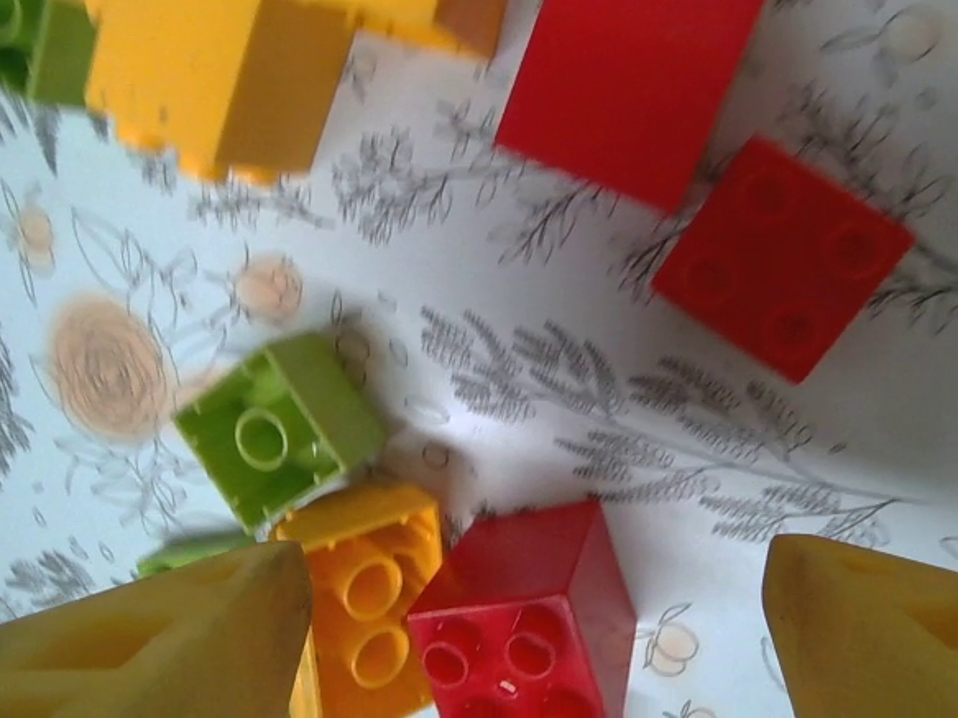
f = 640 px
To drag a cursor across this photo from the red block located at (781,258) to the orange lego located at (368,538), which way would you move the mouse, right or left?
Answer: left
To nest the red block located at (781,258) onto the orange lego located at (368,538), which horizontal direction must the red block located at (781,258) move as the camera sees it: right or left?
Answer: left
